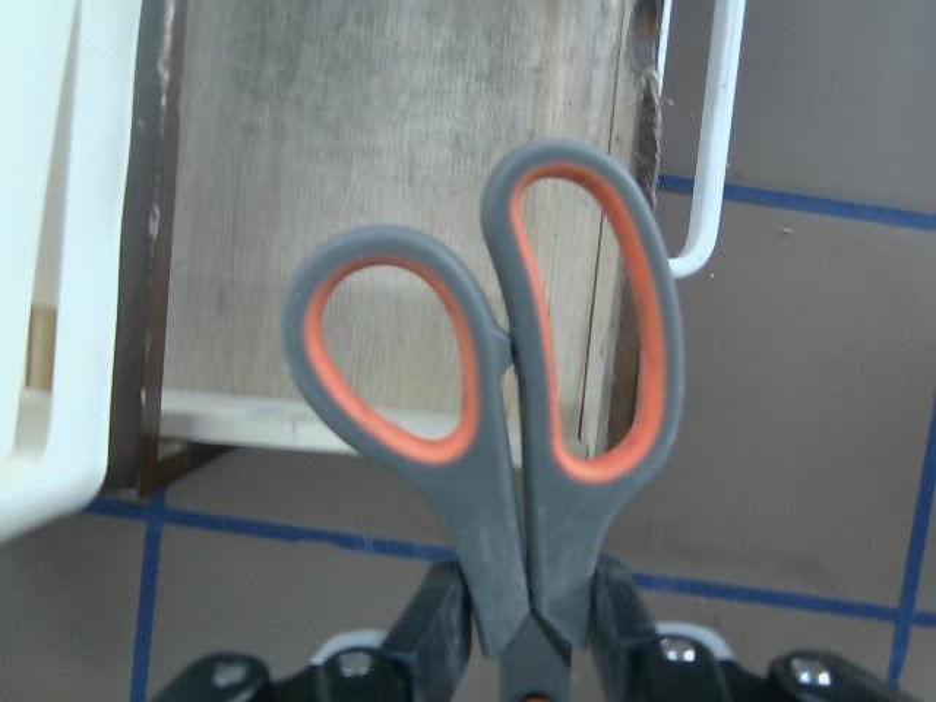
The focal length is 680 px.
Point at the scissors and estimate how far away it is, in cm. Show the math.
Pixel: (528, 566)
Edges: (417, 488), (677, 304)
Size in the image = sqrt((677 - 417)^2 + (488 - 304)^2) = 319 px
True size ≈ 6.9 cm
Distance = focal length * true size / size in the image = 680 * 6.9 / 319 = 14.7 cm
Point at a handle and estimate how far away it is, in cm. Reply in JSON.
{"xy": [462, 471], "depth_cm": 13.8}
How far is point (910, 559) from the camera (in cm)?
42.4
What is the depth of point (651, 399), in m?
0.150
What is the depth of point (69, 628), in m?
0.428
